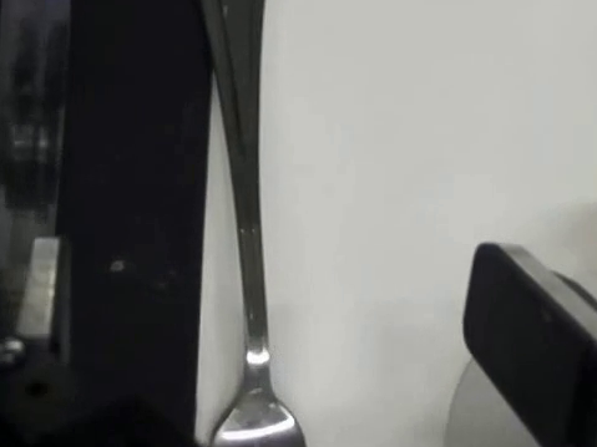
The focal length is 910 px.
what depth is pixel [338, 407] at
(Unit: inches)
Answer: The depth of pixel [338, 407] is 9.4 inches.
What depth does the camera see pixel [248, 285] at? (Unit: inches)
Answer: Along the camera's viewing axis, pixel [248, 285] is 8.6 inches out.
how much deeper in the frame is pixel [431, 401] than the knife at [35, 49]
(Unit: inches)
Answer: Taking the knife at [35, 49] as the reference, pixel [431, 401] is farther away by 2.4 inches.
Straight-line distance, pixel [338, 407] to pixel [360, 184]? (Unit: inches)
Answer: The segment joining pixel [338, 407] and pixel [360, 184] has a length of 2.3 inches.
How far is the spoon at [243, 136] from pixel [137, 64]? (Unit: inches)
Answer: The straight-line distance between the spoon at [243, 136] and pixel [137, 64] is 1.1 inches.
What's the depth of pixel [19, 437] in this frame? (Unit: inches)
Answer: Pixel [19, 437] appears at a camera distance of 3.9 inches.
